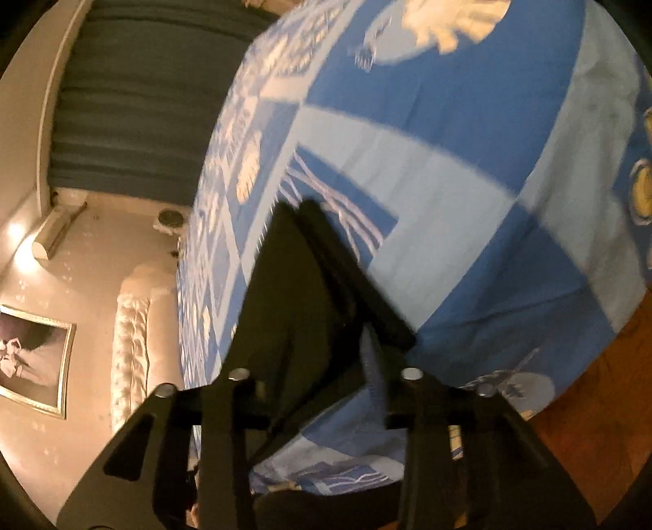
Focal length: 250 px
How far from the camera would you say the spot at pixel x=172, y=149 is? Measure in centimeters.

231 cm

What is the distance between the camera and the spot at pixel x=142, y=290? Measure in centimeters.

164 cm

which is deeper the spot at pixel x=192, y=219 or the spot at pixel x=369, y=303

the spot at pixel x=192, y=219

Quick one: depth of the spot at pixel x=425, y=161? Measure in centimeters.

12 cm

